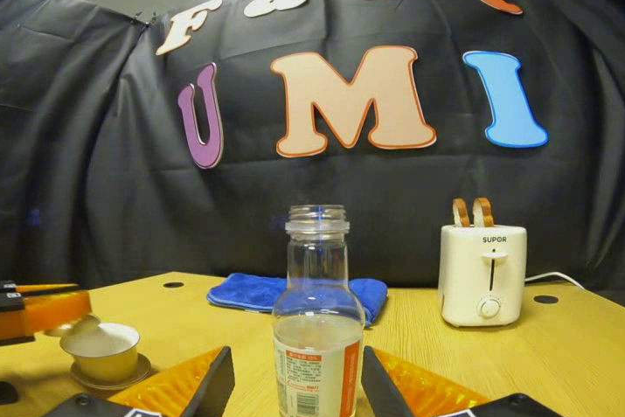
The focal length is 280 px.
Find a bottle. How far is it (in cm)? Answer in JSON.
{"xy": [318, 309], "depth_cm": 14.9}
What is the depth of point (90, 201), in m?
0.799
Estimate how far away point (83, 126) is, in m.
0.750
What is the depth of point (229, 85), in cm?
70.4
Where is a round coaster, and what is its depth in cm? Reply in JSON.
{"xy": [140, 371], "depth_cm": 21.9}
